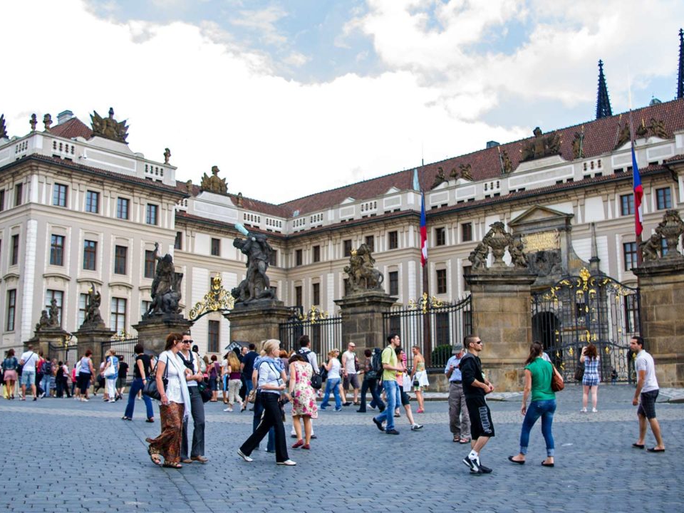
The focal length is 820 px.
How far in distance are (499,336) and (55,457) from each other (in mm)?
13239

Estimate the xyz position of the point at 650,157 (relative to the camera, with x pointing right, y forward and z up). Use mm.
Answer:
(17702, 46872, 5696)

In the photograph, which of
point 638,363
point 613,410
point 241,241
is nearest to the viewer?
point 638,363

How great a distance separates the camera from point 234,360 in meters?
21.5

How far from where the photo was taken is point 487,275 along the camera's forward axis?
70.2ft

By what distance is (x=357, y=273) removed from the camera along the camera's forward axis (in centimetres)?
2400

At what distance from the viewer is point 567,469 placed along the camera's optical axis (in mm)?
9866

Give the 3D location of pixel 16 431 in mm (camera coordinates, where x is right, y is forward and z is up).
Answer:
(-5578, 14229, -3001)

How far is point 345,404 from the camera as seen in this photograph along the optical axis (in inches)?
890

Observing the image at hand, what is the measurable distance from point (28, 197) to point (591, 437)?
1676 inches

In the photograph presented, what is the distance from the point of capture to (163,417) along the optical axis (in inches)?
400

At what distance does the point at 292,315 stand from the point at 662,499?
18.6m

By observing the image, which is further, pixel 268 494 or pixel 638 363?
pixel 638 363

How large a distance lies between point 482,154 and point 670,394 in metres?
43.5

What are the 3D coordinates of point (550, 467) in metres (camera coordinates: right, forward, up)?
(2.56, 10.06, -2.59)

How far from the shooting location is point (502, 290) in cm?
2157

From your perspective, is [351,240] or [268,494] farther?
[351,240]

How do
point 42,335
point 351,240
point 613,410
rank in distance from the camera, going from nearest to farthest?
point 613,410 < point 42,335 < point 351,240

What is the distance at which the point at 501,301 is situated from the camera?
21.5m

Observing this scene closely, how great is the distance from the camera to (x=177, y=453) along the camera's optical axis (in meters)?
10.1

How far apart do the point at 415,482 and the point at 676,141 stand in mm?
41649

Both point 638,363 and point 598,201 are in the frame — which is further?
point 598,201

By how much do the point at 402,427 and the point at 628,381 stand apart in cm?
1209
